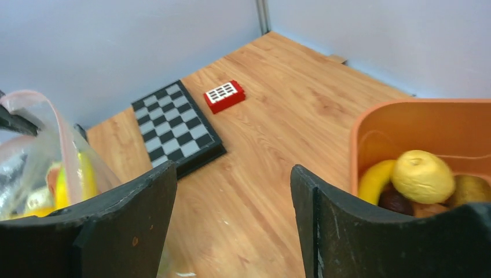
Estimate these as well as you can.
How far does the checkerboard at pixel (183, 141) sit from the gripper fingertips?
43.9 centimetres

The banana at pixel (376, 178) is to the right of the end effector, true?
Yes

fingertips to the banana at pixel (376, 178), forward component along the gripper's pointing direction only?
11.2 centimetres

